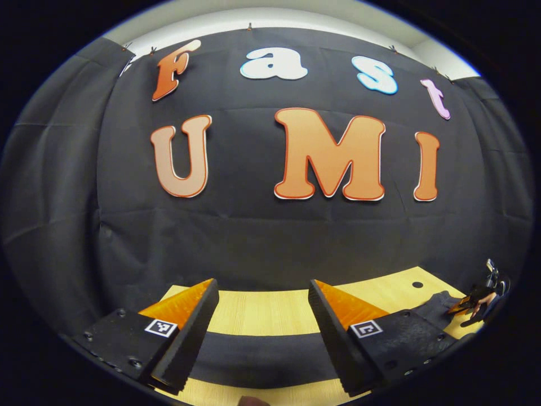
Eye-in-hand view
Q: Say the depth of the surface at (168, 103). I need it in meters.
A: 0.500 m
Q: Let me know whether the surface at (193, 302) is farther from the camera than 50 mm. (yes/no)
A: yes
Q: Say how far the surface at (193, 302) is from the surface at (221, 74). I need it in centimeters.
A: 70.2 cm
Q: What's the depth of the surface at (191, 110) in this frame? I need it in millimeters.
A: 503 mm
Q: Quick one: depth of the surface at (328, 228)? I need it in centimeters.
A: 55.7 cm
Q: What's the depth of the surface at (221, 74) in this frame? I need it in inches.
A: 18.2 in
